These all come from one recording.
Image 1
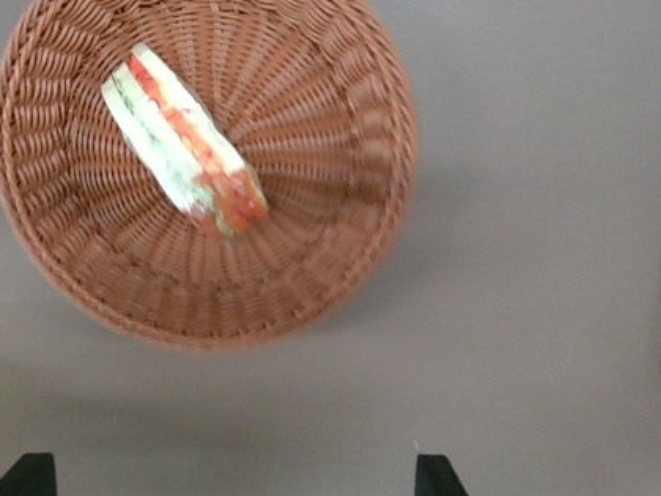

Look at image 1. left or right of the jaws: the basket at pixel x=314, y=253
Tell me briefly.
Confirmed: right.
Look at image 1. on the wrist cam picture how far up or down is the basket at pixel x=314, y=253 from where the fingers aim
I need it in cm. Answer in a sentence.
It's 1.1 cm up.
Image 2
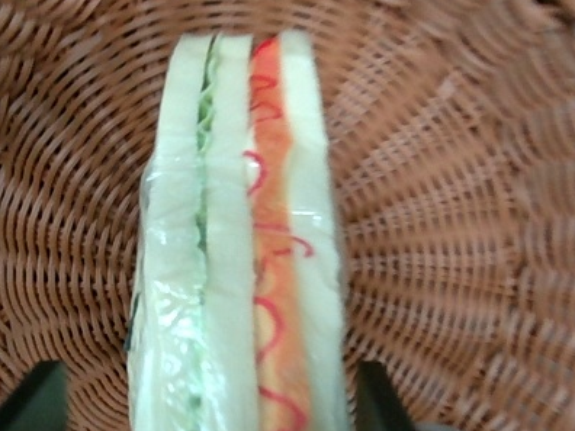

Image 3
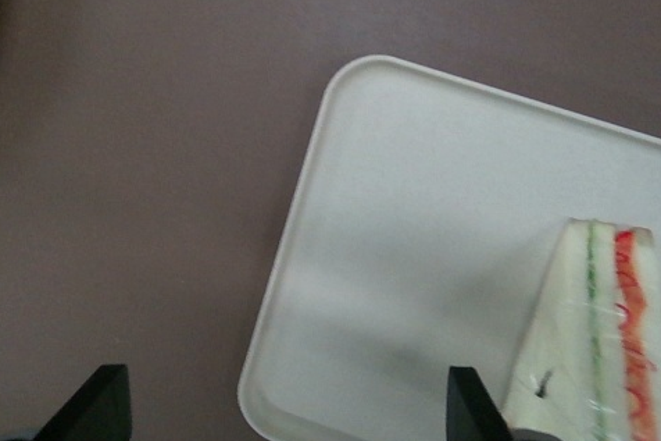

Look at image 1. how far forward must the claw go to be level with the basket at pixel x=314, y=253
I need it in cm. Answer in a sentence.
The basket at pixel x=314, y=253 is 32.1 cm ahead.
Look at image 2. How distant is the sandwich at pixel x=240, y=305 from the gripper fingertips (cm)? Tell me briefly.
Around 3.9 cm, I'd say.
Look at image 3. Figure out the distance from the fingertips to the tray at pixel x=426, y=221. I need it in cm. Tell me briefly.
19.4 cm in a straight line.
